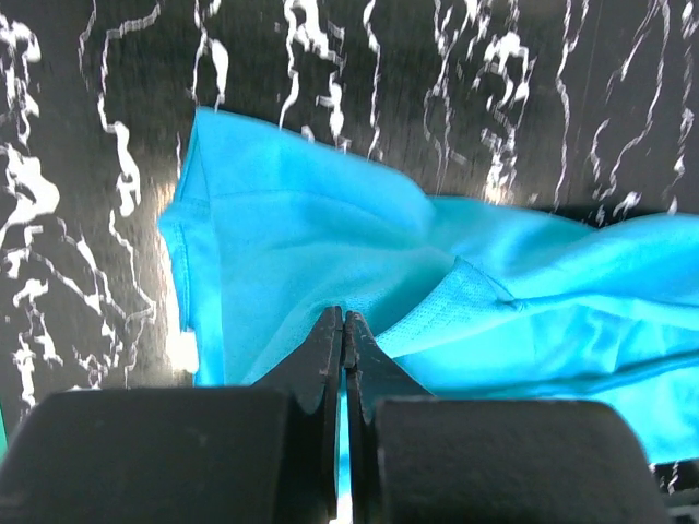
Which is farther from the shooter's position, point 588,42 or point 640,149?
point 640,149

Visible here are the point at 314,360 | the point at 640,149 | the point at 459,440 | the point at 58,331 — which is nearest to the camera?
the point at 459,440

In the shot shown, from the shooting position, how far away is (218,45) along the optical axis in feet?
0.798

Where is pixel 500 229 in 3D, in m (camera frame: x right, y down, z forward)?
(0.100, -0.024, 0.284)

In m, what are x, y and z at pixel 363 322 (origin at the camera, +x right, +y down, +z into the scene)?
(0.004, 0.017, 0.128)

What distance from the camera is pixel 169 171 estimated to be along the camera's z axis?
0.256 metres

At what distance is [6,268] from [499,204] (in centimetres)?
32.0

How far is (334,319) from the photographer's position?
0.129 metres

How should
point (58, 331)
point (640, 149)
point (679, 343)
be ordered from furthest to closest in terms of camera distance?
point (679, 343) → point (640, 149) → point (58, 331)

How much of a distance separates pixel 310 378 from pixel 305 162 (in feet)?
0.621

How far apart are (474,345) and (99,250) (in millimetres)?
265

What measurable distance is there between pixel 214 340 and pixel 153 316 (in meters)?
0.046

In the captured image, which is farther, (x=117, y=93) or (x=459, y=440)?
(x=117, y=93)

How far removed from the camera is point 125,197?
25.5 cm

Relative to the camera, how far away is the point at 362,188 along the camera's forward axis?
262 millimetres

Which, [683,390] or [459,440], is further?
[683,390]

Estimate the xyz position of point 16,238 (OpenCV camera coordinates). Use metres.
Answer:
(-0.198, -0.016, 0.250)

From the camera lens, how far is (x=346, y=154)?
0.887 feet

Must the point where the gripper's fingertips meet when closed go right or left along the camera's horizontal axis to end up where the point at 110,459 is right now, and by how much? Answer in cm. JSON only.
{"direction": "left", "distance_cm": 1.6}

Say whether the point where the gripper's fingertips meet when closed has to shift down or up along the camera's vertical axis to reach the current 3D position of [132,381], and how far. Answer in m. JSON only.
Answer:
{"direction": "down", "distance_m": 0.059}

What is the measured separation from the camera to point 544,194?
1.007 ft

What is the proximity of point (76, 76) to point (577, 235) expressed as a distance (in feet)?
1.101

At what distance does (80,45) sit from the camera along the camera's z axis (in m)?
0.231

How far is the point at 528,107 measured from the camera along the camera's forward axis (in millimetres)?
288

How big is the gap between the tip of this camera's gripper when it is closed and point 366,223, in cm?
11.3

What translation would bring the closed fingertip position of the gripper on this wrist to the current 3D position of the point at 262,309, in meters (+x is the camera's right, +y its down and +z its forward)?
(-0.042, 0.002, 0.062)

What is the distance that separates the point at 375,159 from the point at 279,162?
0.211ft
